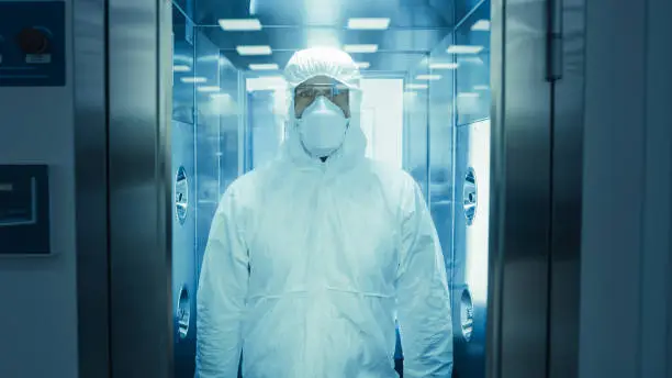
Q: The round metal vent located at 181,195 is how far from the camera? [m] Use a full sentence.
A: The round metal vent located at 181,195 lies at roughly 2.31 m from the camera.
Q: Estimate the distance that separates the hood of coverall located at 340,74 and the point at 34,285. [m] Use a full sentence.
A: As the crow flies, the hood of coverall located at 340,74 to the point at 34,285 is 1.00 m.
Q: Please report the distance between the lens and the white face mask located at 322,128. [m] Use a full sentence.
A: The white face mask located at 322,128 has a depth from the camera of 2.28 m.
Q: Is the point at 34,285 or the hood of coverall located at 340,74 the nearer one? Use a full sentence.
A: Of the point at 34,285 and the hood of coverall located at 340,74, nearest the camera position is the point at 34,285.
Q: which one closer to camera, the point at 164,177 or the safety goggles located at 324,90? Use a full sentence.
A: Of the point at 164,177 and the safety goggles located at 324,90, the camera is closer to the point at 164,177.
Q: Camera distance of the point at 343,282? [m] Use a full sentence.
A: The picture puts the point at 343,282 at a depth of 2.27 m.
Q: Does the point at 398,213 lie beyond 1.2 m of the camera?
A: yes
Q: How far would I have to move to get from the white face mask located at 322,128 to the safety goggles located at 324,90 in a straight line? [m] Use a full sentence.
A: The distance of the white face mask located at 322,128 from the safety goggles located at 324,90 is about 0.12 m.
